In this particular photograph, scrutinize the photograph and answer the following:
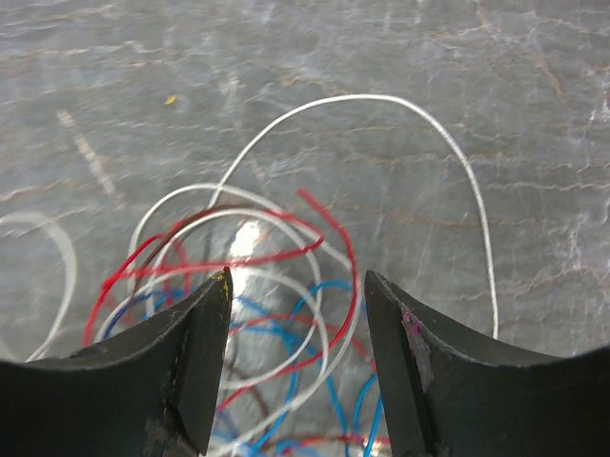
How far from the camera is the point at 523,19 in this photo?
18.0 cm

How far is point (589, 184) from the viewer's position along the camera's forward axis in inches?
6.86

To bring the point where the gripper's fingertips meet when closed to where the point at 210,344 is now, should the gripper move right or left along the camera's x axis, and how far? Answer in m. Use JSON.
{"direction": "left", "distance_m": 0.026}

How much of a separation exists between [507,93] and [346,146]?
3.22 inches

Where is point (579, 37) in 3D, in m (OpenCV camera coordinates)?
(0.132, -0.092, 0.176)

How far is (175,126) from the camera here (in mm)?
199

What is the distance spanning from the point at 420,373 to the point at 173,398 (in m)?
0.06

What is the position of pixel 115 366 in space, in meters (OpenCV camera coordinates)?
(-0.031, 0.023, 0.062)

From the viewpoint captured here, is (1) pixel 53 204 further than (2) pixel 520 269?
Yes

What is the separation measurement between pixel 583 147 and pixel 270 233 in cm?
15.7

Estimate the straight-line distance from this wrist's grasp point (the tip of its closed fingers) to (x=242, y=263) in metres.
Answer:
0.05

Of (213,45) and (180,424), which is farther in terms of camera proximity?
(213,45)

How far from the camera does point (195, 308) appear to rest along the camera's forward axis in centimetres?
10.3

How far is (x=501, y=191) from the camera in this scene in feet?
0.59

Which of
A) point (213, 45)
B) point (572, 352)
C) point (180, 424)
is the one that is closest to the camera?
point (180, 424)

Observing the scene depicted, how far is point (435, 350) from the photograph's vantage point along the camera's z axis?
0.07 m

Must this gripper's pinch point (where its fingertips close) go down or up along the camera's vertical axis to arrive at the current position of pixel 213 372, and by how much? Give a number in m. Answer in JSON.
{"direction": "down", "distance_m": 0.024}

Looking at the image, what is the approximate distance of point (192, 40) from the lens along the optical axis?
0.20 metres

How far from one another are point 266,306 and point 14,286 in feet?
0.48

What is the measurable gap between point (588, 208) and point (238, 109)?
0.18 metres

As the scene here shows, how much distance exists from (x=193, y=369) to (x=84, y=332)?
5.65 inches

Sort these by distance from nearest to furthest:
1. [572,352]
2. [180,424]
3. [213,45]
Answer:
[180,424]
[572,352]
[213,45]

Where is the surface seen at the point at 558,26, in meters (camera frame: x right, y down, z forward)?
(0.123, -0.098, 0.178)

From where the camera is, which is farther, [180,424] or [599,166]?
[599,166]

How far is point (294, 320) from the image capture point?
18.8 cm

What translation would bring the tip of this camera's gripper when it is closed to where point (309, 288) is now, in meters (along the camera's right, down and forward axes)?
(0.005, 0.009, 0.039)

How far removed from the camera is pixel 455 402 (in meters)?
0.06
